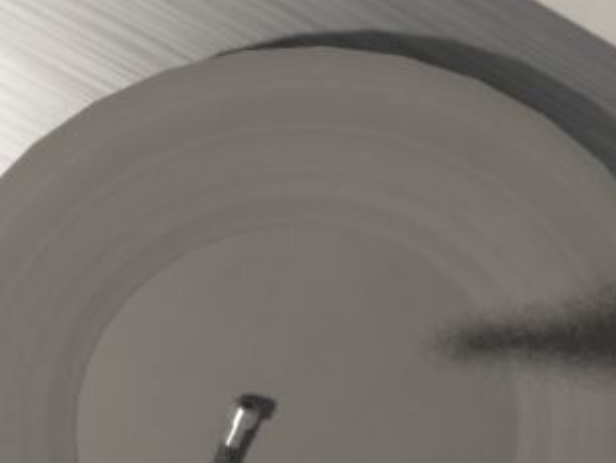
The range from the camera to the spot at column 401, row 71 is 266 millimetres.
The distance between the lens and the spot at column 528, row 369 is 301 millimetres.
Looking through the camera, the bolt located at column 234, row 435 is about 294 millimetres away.
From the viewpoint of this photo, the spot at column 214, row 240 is 288 millimetres away.
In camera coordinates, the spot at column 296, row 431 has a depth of 303 millimetres.
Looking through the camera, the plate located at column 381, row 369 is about 300 millimetres away.
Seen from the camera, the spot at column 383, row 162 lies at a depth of 278 millimetres.
